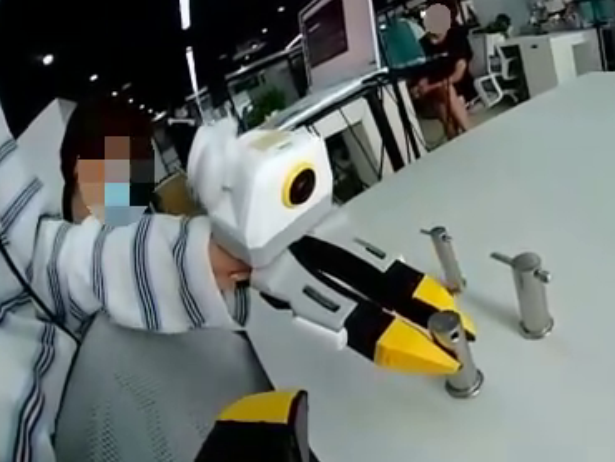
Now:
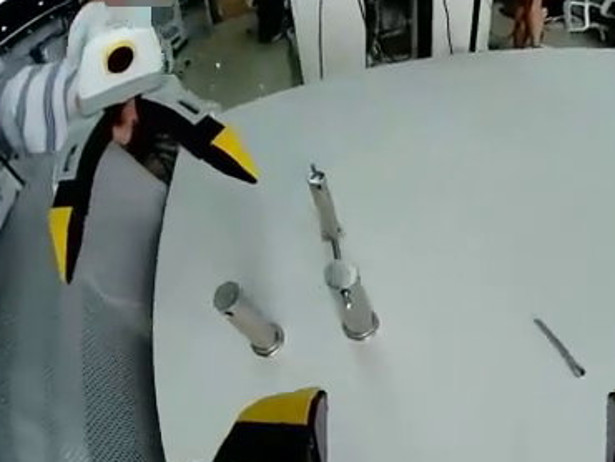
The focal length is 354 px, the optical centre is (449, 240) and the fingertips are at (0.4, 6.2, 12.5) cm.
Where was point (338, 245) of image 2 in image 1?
[463, 295]
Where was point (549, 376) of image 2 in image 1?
out of view
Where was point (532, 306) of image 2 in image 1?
out of view
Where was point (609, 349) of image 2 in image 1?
out of view
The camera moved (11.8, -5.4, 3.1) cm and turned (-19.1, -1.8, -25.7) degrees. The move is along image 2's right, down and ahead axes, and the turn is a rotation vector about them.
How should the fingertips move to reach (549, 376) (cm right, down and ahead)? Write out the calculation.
Match in image 1: out of view, so can't triangulate
Estimated depth: about 21.5 cm
Right of the camera: about 6.6 cm
Down from the camera: about 9.0 cm
Offset = (right, down, depth) - fingertips = (6.6, 9.0, 21.5) - (0.4, 6.2, 12.5) = (6.2, 2.8, 9.0) cm
Would closing now pinch that exact spot? no
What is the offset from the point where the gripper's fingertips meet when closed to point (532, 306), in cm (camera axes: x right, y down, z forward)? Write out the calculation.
Match in image 1: out of view, so can't triangulate
Estimated depth: about 24.9 cm
Right of the camera: about 6.0 cm
Down from the camera: about 4.8 cm
Offset = (right, down, depth) - fingertips = (6.0, 4.8, 24.9) - (0.4, 6.2, 12.5) = (5.6, -1.4, 12.4) cm
Would closing now pinch that exact spot? no
